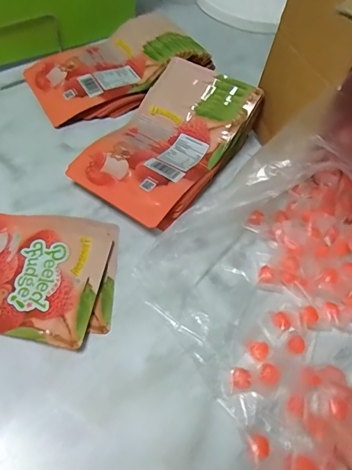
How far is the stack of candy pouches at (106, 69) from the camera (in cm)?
68.8
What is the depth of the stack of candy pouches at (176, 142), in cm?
57.9
